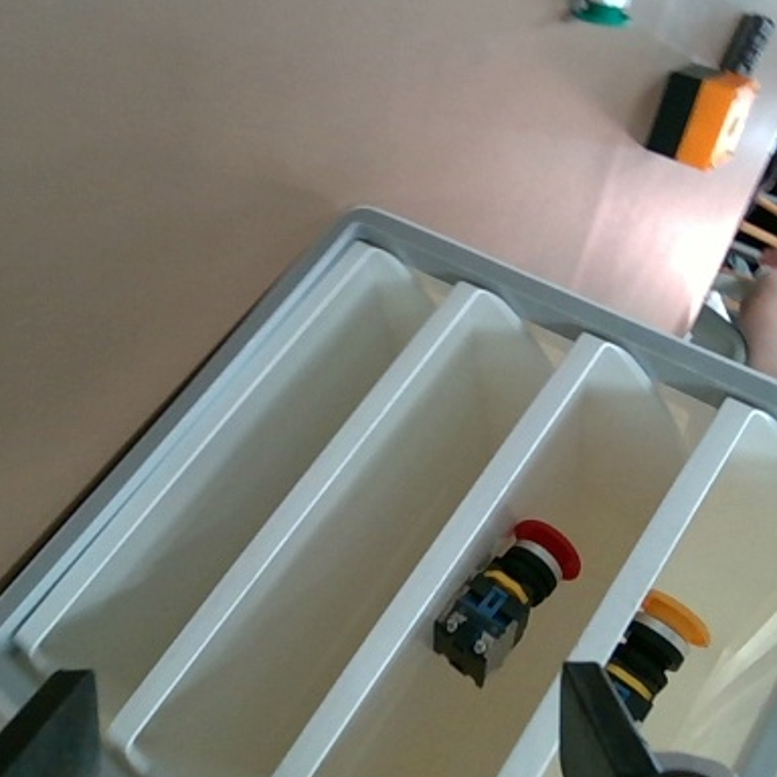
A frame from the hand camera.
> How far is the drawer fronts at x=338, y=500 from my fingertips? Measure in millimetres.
181 millimetres
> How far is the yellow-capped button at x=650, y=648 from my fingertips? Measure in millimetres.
224 millimetres
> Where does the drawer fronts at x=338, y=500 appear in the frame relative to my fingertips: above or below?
above
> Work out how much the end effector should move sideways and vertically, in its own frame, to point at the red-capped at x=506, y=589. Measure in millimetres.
right 67 millimetres / down 47 millimetres
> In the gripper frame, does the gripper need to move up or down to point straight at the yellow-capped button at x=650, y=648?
down
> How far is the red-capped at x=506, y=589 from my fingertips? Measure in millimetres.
207 millimetres
